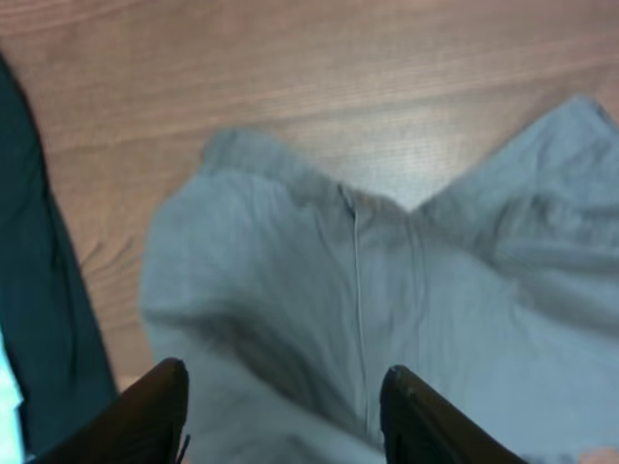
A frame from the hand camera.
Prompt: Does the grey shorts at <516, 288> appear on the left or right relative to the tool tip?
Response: right

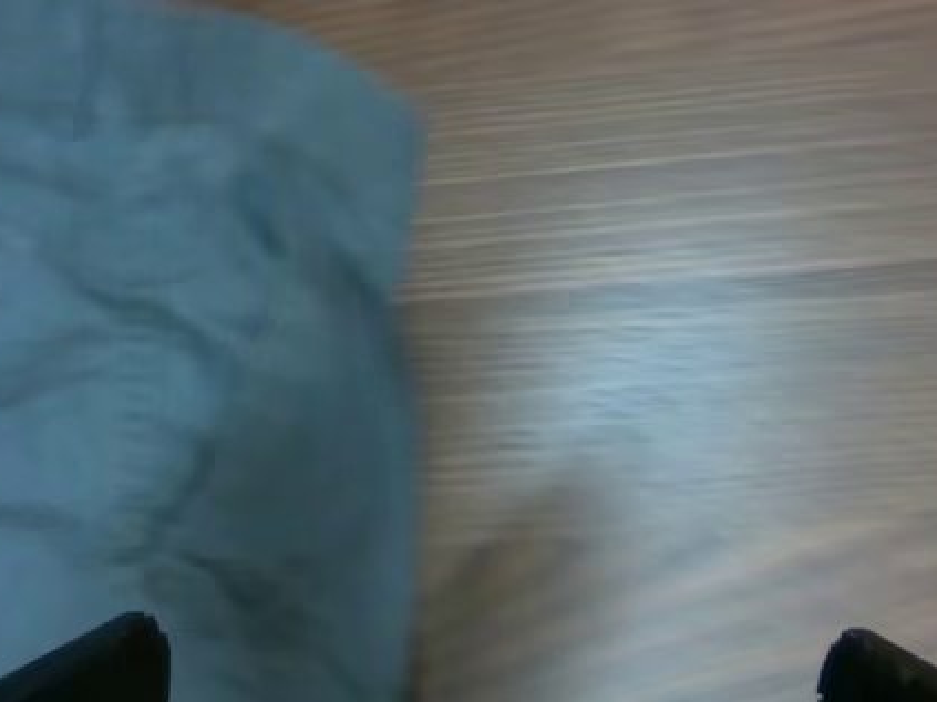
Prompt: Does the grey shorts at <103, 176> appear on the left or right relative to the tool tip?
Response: left

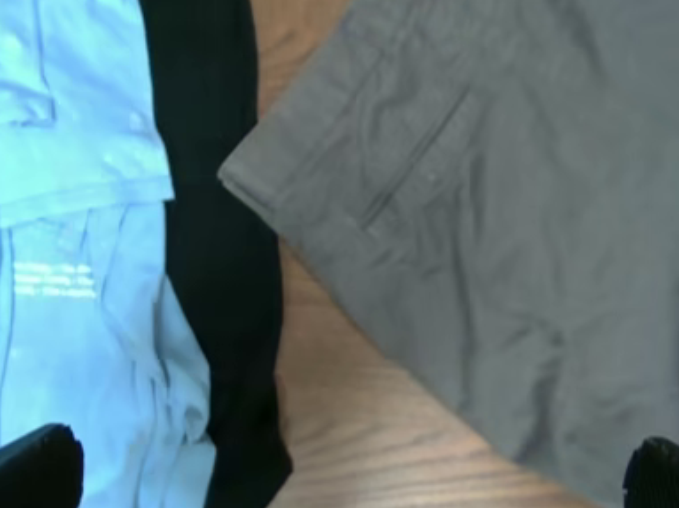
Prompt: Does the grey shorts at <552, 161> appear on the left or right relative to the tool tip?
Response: right

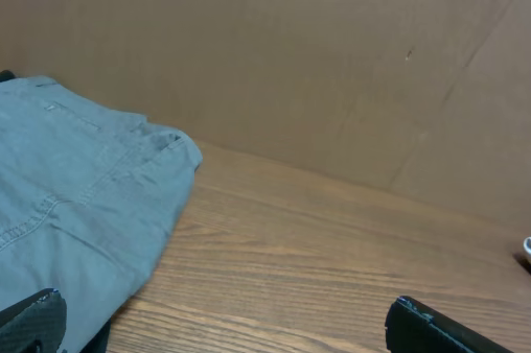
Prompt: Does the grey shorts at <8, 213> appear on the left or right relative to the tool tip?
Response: left

